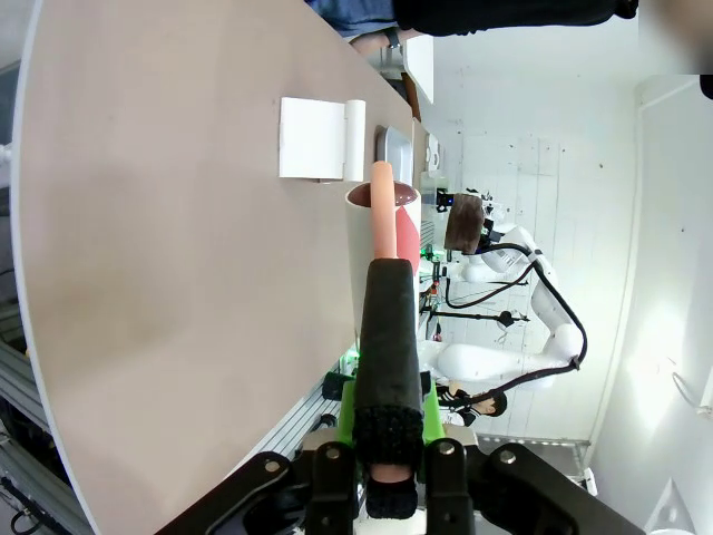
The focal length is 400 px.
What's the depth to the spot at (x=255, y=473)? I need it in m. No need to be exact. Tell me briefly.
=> The camera sees the spot at (x=255, y=473) at a depth of 0.09m.
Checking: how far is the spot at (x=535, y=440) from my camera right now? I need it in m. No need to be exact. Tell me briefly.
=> The estimated depth of the spot at (x=535, y=440) from the camera is 3.89m.
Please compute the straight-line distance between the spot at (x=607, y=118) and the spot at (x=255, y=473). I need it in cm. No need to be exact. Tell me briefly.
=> The spot at (x=607, y=118) and the spot at (x=255, y=473) sit about 422cm from each other.
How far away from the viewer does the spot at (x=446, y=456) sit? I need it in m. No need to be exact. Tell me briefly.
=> The estimated depth of the spot at (x=446, y=456) from the camera is 0.10m.
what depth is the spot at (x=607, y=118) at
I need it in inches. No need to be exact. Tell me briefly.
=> The spot at (x=607, y=118) appears at a camera distance of 125in.
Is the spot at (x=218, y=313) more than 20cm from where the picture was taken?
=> Yep.
